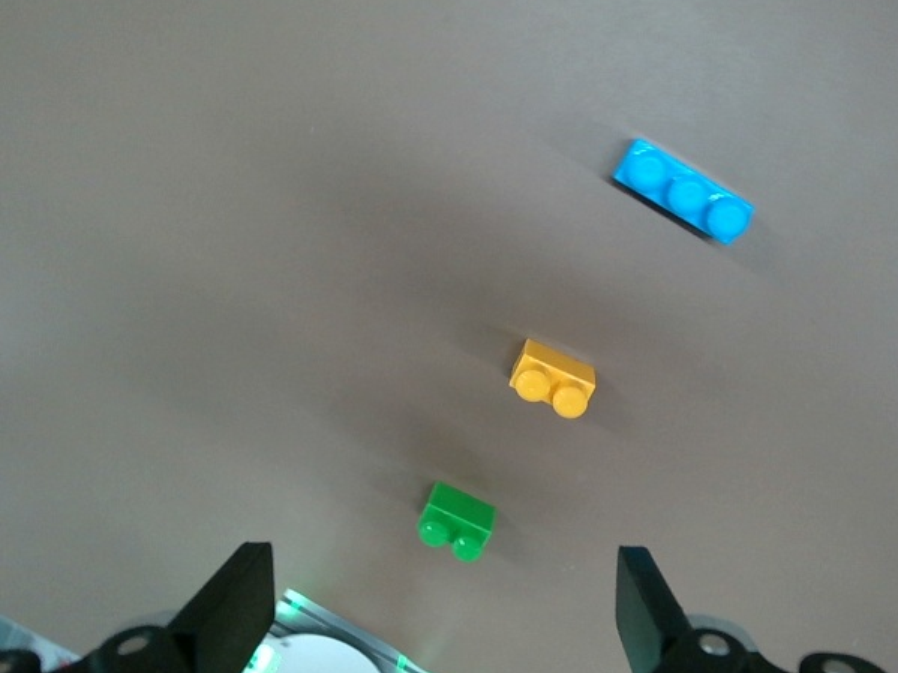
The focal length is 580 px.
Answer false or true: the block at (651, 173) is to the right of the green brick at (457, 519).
True.
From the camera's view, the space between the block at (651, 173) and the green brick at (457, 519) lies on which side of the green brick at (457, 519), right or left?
Right.
